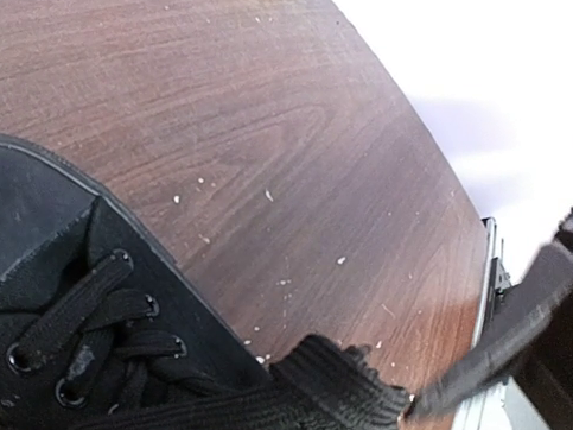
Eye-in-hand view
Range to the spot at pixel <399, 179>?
39.9 centimetres.

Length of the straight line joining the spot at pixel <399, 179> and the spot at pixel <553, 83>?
33.7 centimetres.

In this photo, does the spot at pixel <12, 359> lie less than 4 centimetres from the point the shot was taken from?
No.

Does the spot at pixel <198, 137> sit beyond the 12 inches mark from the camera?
No.

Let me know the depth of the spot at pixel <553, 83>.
48.5 centimetres.

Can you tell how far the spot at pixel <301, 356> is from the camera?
7.9 centimetres.

